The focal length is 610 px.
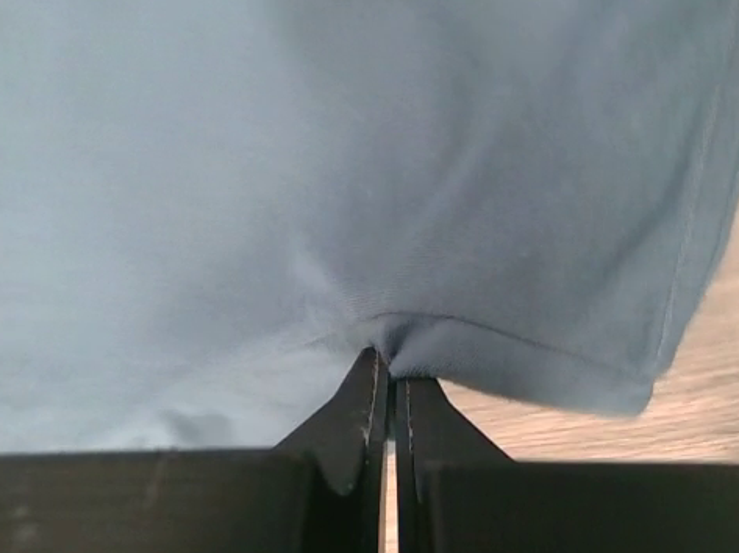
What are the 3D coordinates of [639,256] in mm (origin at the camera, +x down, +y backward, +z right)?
(-5, -165, 75)

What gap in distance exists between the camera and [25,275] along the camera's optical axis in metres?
0.246

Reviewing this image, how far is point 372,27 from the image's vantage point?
0.557ft

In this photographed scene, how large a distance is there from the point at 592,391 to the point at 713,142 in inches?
3.10

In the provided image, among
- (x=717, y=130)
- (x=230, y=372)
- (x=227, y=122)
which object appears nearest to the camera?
(x=717, y=130)

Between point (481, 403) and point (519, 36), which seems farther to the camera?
point (481, 403)

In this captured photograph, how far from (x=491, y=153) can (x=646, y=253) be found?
0.051 m

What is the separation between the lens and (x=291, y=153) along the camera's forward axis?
0.193 meters

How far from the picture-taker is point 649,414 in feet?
0.590

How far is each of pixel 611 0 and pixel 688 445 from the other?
12.9cm

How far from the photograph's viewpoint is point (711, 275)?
16.1 cm

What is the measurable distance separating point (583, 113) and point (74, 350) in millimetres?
211

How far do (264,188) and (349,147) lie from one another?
3.3cm

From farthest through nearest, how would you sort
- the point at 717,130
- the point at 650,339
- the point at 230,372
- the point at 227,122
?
the point at 230,372, the point at 227,122, the point at 650,339, the point at 717,130

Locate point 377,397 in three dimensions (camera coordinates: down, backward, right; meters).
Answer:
(0.022, -0.111, 0.001)

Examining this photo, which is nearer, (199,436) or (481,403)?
(481,403)

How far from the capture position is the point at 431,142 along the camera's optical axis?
0.176 m

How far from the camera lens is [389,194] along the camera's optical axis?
18.6 cm

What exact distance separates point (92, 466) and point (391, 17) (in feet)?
0.512

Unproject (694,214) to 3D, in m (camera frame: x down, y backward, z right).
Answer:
(-0.016, -0.157, 0.086)

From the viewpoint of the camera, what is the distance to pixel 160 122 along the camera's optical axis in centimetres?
20.4

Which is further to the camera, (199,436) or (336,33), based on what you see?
(199,436)

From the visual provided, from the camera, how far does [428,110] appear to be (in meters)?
0.173
